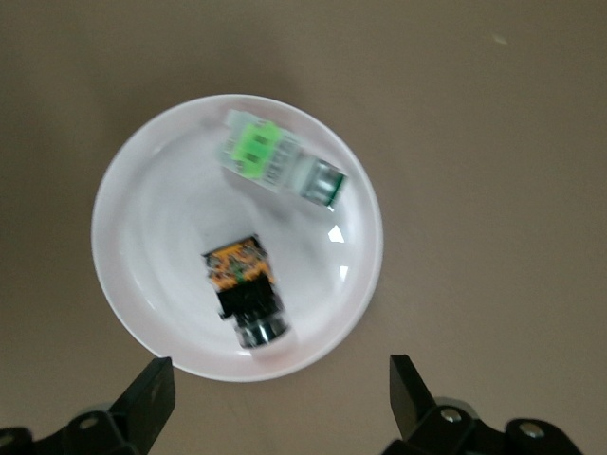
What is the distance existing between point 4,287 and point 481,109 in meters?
0.347

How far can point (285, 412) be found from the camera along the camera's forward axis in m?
0.262

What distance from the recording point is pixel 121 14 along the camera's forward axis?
23.5 centimetres

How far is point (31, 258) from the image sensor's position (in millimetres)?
250

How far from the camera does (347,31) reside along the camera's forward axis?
237 millimetres

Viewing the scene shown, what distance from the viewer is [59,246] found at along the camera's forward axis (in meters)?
0.250

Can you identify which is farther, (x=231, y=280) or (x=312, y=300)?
(x=312, y=300)

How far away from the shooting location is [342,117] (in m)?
0.243

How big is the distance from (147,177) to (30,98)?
93 millimetres

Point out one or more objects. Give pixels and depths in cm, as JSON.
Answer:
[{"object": "plate", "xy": [141, 238], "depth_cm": 24.7}]

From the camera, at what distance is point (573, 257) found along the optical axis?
0.252 metres

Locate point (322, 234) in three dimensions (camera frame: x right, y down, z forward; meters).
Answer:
(0.012, 0.004, 0.247)

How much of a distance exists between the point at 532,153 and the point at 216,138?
211 millimetres

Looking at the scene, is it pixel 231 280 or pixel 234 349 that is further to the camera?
pixel 234 349

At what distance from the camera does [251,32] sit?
237 mm

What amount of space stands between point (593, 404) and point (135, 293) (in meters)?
0.332

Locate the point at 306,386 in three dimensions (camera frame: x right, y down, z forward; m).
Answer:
(0.001, 0.112, 0.260)
